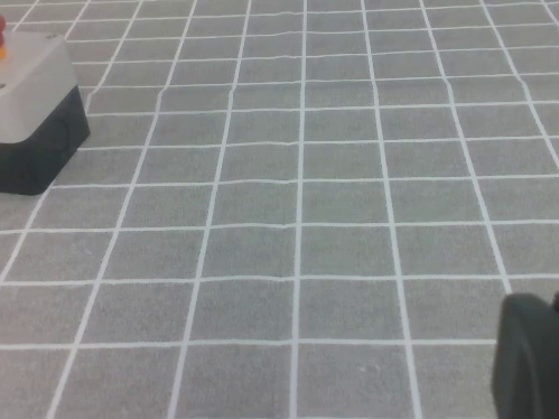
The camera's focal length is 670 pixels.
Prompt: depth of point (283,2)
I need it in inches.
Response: Maybe 22.8 inches.

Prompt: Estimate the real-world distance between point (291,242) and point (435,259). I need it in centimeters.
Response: approx 7.1 centimeters

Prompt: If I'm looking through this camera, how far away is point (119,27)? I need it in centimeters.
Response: Maybe 56.1 centimeters.

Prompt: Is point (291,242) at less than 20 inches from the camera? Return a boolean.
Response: True

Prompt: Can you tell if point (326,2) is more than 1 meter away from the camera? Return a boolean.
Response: False

